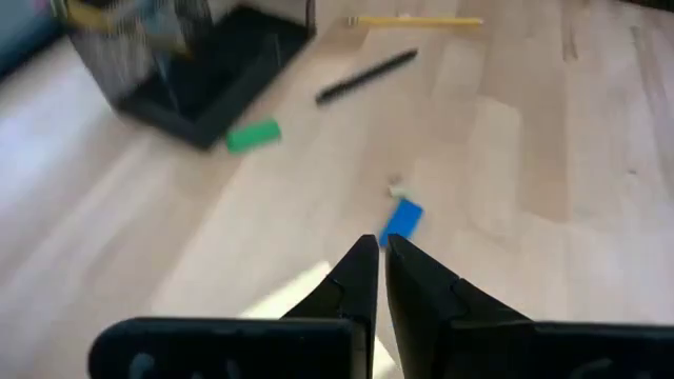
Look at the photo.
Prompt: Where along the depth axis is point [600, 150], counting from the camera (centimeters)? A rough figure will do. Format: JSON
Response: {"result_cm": 35}

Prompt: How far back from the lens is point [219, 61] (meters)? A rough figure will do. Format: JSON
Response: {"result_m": 0.33}

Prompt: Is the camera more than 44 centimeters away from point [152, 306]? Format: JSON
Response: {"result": false}

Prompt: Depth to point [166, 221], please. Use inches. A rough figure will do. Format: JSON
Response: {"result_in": 10}

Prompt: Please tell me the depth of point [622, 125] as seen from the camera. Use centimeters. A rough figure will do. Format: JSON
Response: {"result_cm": 37}

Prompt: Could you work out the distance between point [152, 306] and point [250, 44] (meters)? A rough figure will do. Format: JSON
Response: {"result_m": 0.25}

